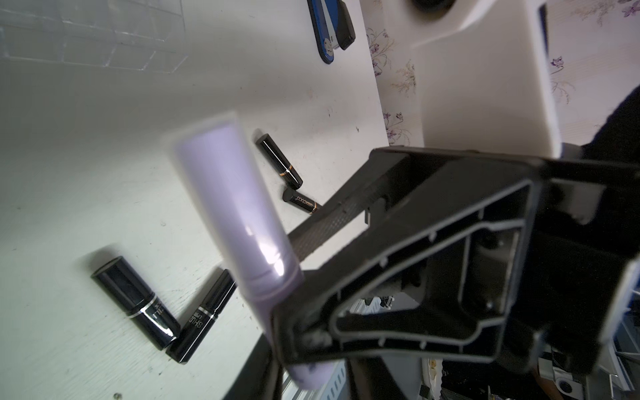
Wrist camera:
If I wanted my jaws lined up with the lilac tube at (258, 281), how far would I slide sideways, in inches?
left: 0.7 in
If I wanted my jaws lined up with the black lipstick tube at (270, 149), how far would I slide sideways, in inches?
left: 2.2 in
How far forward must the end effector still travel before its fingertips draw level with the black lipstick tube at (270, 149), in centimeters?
20.8 cm
